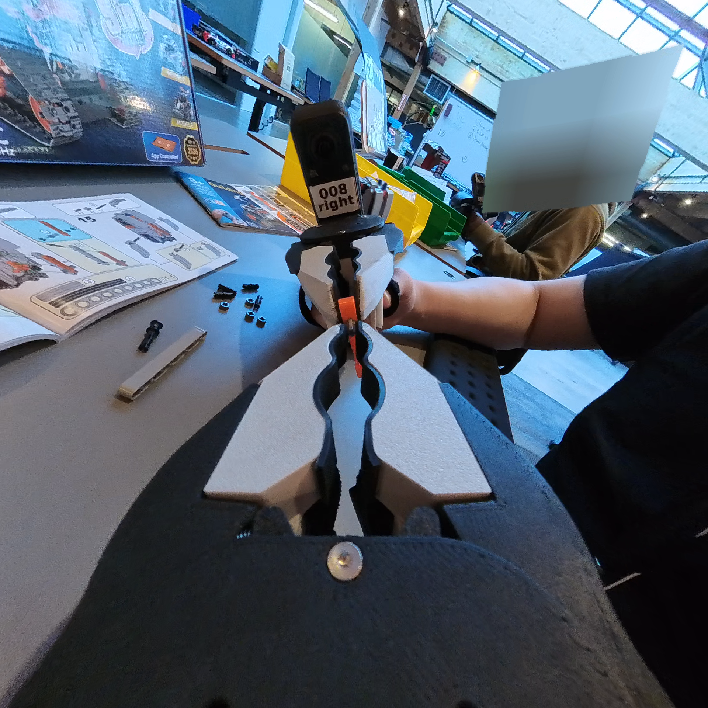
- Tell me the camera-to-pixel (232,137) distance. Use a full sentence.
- Seen from the camera, pixel (232,137) lies at a depth of 684 millimetres.
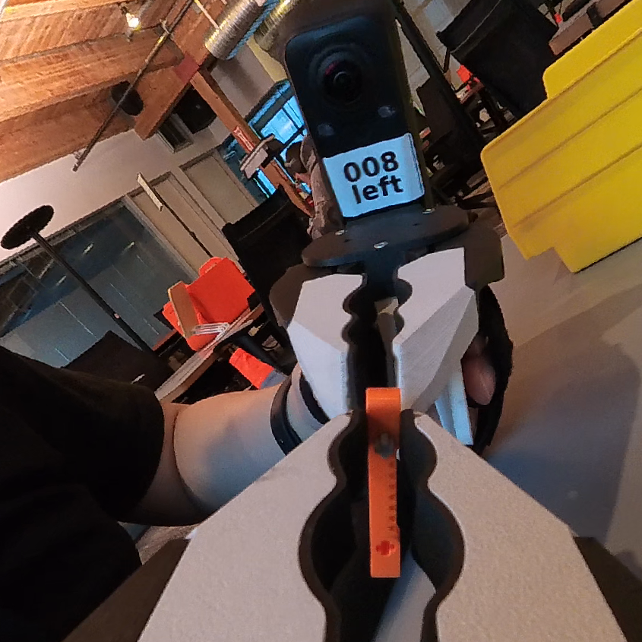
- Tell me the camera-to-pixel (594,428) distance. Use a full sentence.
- Seen from the camera, pixel (594,428) lies at a depth of 246 millimetres.
